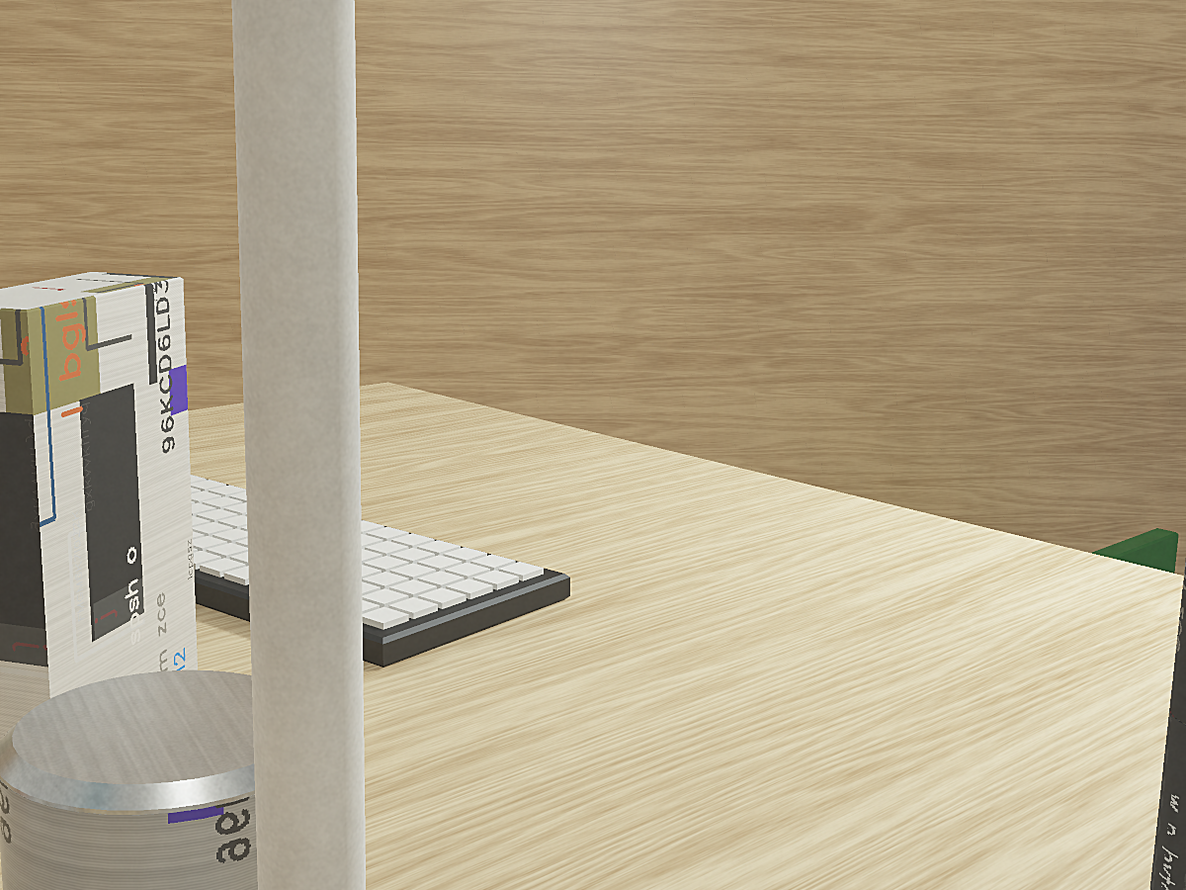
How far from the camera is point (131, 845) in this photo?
0.33 metres

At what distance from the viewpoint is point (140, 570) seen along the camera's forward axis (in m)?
0.58

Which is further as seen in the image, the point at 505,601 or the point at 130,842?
the point at 505,601

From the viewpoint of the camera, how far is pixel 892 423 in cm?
339.7

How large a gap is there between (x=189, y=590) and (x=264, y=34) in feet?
1.48

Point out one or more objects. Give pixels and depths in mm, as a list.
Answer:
- box [93,486]: 543 mm

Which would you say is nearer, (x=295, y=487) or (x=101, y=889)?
(x=295, y=487)

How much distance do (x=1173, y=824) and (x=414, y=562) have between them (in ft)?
1.96

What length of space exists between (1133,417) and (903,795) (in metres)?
3.07

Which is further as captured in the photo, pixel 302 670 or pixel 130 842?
pixel 130 842

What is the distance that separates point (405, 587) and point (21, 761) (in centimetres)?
41.8

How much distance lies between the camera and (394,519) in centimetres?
93.9

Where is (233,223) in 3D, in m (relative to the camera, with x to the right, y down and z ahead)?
(-0.707, -0.435, 3.127)

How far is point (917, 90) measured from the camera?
127.63 inches

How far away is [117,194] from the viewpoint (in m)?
3.09

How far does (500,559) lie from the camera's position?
0.81 meters

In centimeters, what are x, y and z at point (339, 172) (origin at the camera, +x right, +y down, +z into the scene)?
(-3.1, -3.3, 19.5)

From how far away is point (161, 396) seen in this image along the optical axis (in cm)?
58.0
